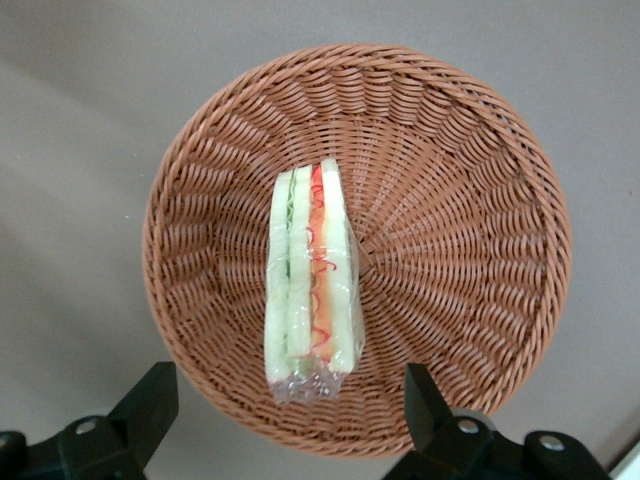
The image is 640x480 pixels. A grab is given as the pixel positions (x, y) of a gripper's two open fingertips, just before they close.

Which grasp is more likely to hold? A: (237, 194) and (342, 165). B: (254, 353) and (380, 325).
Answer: B

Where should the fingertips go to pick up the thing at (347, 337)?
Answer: [[250, 319], [373, 285]]

